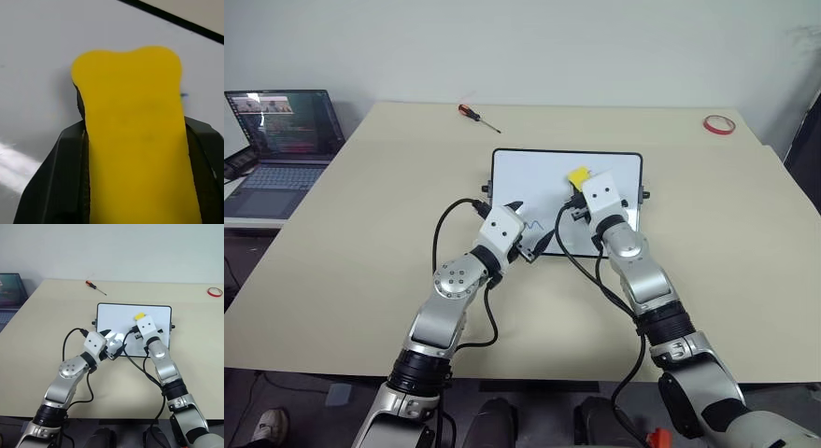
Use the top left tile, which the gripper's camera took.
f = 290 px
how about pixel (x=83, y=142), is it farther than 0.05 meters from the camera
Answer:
yep
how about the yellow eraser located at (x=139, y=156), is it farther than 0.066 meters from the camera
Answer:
yep
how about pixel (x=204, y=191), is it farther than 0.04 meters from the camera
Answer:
yep
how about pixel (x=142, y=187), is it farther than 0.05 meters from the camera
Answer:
yep
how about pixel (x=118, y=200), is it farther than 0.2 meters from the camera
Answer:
nope
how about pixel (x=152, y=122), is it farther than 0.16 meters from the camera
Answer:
nope
